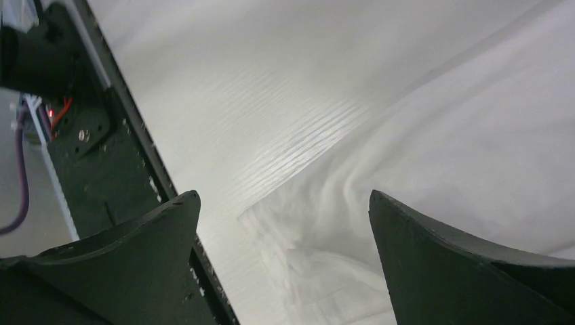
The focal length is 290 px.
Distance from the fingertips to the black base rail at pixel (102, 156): 253 mm.
